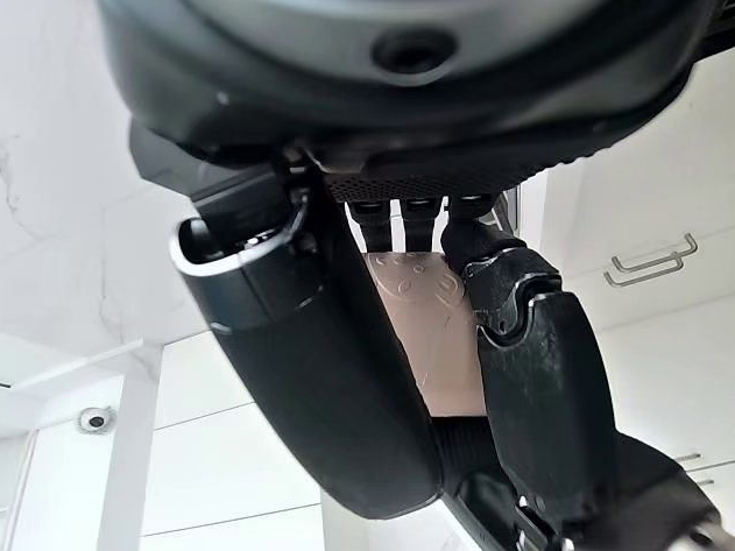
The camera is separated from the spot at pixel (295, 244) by 2.5 in.
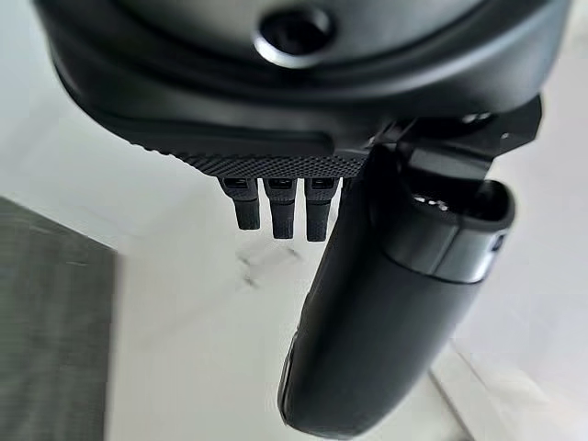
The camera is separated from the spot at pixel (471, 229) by 2.1 in.
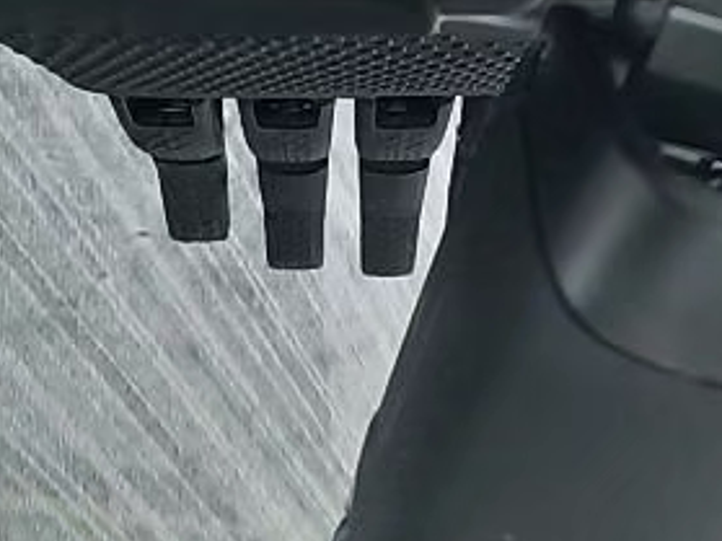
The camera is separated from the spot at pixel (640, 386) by 2.4 in.
